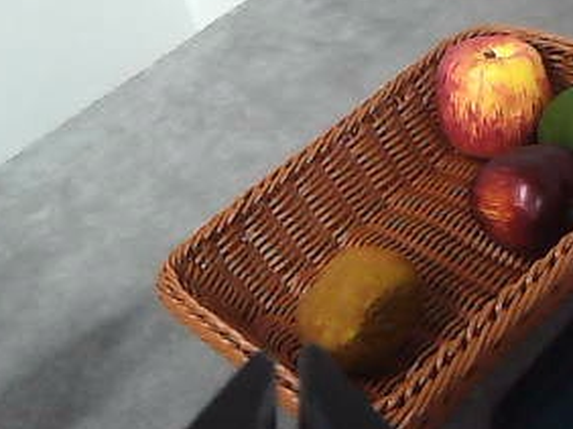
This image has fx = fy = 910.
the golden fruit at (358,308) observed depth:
47 centimetres.
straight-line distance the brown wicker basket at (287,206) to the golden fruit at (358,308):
11 centimetres.
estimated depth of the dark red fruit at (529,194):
47 centimetres.
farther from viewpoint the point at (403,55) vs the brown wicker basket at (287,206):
The point at (403,55).
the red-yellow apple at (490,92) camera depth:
54 centimetres.
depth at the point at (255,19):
87 centimetres.
